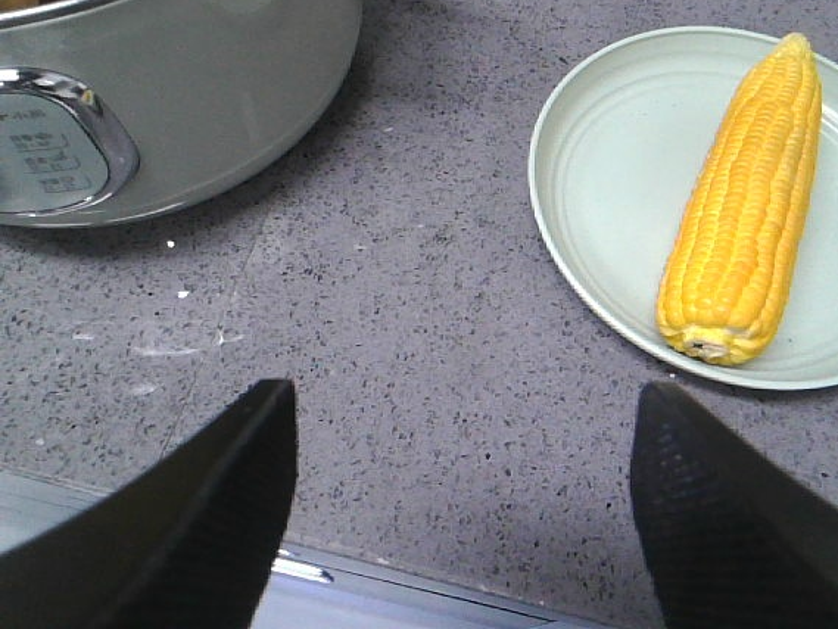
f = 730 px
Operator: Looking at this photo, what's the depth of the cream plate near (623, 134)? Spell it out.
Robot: Three hundred seventy-three millimetres
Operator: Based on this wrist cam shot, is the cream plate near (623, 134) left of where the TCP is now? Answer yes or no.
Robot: No
